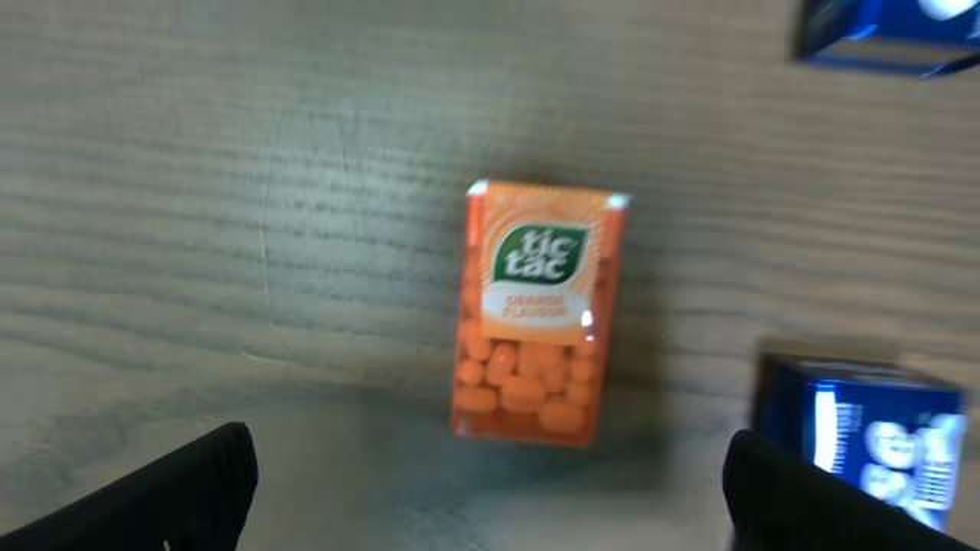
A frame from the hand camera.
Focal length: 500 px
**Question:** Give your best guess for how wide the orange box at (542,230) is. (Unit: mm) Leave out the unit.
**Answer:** 35

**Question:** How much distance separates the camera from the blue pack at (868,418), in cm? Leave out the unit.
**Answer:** 11.4

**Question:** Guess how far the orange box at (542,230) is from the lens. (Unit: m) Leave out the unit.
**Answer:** 0.111

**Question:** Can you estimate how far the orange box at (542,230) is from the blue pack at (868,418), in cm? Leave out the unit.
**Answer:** 8.8

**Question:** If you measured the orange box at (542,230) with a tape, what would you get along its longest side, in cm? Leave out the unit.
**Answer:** 6.0

